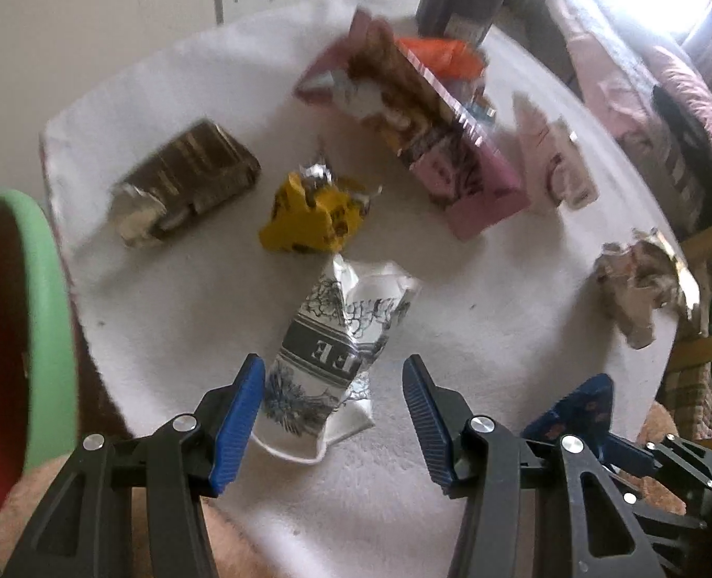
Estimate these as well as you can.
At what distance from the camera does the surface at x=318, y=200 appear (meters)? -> 0.140 m.
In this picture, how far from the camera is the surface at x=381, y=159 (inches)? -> 7.6 in.
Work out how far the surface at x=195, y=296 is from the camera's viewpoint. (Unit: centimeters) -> 14.8 cm.
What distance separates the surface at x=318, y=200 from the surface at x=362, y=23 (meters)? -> 0.115 m.
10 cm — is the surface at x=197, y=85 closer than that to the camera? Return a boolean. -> False
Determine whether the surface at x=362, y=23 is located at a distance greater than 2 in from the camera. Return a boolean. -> True
